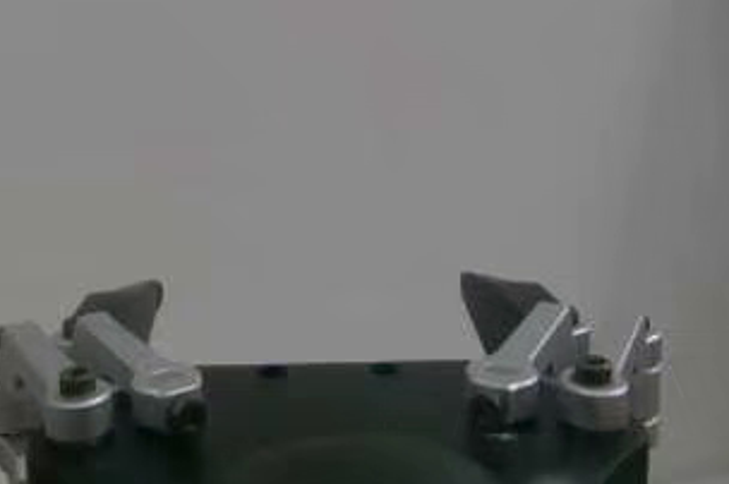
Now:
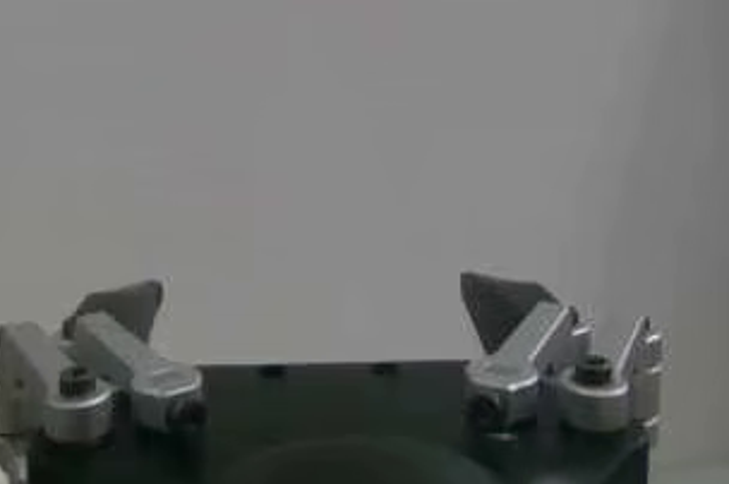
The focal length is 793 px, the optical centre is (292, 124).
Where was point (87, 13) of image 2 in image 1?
[91, 44]
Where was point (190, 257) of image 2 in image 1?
[198, 281]
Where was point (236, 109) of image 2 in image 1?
[239, 134]
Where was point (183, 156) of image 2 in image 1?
[188, 183]
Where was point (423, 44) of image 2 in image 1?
[422, 65]
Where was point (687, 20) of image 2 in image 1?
[686, 33]
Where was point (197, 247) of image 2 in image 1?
[205, 272]
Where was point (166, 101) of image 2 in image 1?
[170, 129]
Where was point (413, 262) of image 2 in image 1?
[416, 280]
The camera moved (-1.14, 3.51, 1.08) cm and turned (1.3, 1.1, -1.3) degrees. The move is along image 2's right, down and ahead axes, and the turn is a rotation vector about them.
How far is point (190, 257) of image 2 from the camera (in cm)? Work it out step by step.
Same point in image 1: (198, 281)
Lens distortion: small
Corrected for the turn = (198, 281) rotated by (-1.3, -1.1, 1.3) degrees = (178, 298)
Disparity in y = 298 - 257 = 41 px
Pixels from centre = 298 - 124 = 174 px
Depth = (focal length * move down - pixels from centre * move ahead) / disparity = (793 * 3.51 - 174 * 1.08) / 41 = (2783.43 - 187.92) / 41 = 2595.51 / 41 = 63.3 cm
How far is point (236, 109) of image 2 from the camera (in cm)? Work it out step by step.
Same point in image 1: (239, 134)
Lens distortion: small
Corrected for the turn = (239, 134) rotated by (-1.3, -1.1, 1.3) degrees = (223, 151)
Disparity in y = 151 - 109 = 42 px
Pixels from centre = 151 - 124 = 27 px
Depth = (focal length * move down - pixels from centre * move ahead) / disparity = (793 * 3.51 - 27 * 1.08) / 42 = (2783.43 - 29.16) / 42 = 2754.27 / 42 = 65.6 cm
